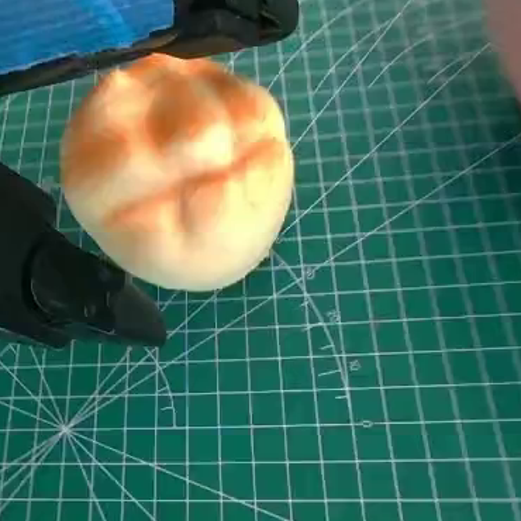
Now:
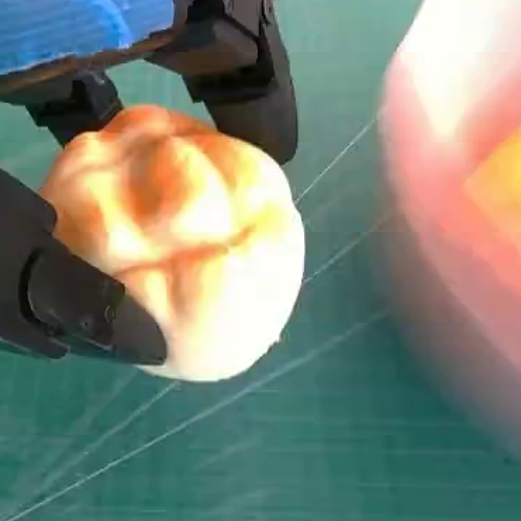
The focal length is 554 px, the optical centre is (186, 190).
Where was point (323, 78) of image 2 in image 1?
out of view
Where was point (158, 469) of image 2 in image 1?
[262, 339]
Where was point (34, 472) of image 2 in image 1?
[131, 353]
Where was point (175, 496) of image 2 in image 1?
[284, 365]
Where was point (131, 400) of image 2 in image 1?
hidden
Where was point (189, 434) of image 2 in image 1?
[293, 300]
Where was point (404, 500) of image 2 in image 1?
out of view
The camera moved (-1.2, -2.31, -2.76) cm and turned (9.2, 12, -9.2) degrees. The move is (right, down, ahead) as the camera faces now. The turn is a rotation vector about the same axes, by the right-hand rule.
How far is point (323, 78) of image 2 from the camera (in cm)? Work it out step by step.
Match in image 1: out of view, so can't triangulate
Estimated depth ≈ 32.5 cm
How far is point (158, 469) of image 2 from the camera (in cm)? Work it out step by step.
Match in image 1: (262, 339)
Lens distortion: small
Corrected for the turn = (262, 339) rotated by (-9.2, -12, 9.2) degrees = (113, 441)
Shift in x = 113 − 158 = -45 px
Pixels from centre = 113 − 186 = -73 px
Depth = (focal length × move right − pixels from centre × move ahead) / shift = (554 × (-1.2) − (-73) × (-2.76)) / (-45) = (-664.8 − 201.48) / (-45) = -866.28 / (-45) = 19.3 cm
